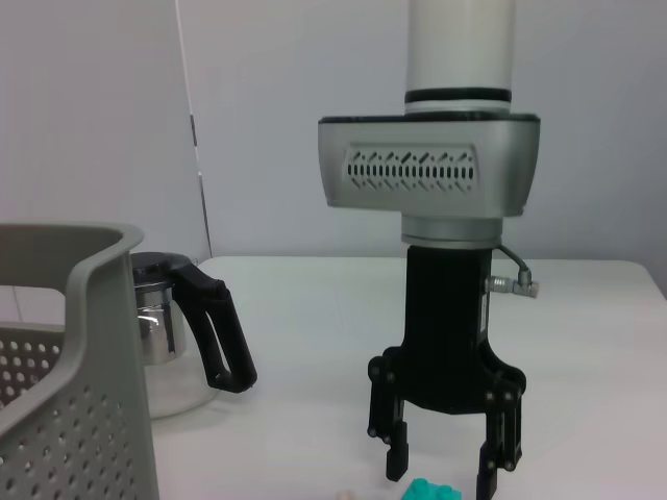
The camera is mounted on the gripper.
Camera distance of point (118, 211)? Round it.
Estimated at 72 cm.
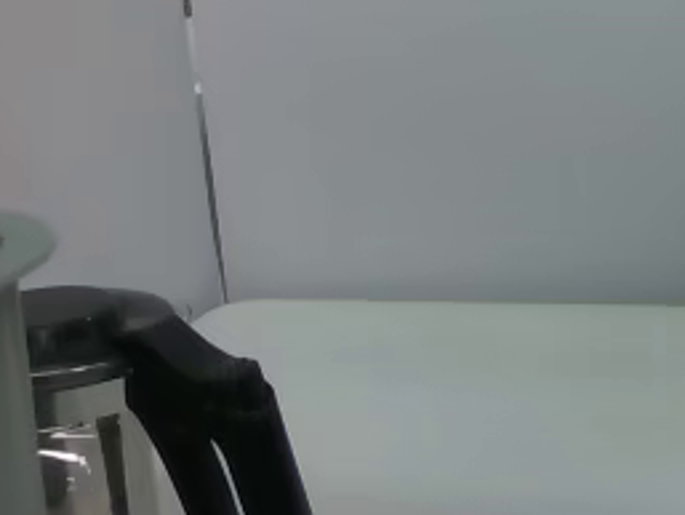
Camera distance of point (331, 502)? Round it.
Estimated at 64 cm.
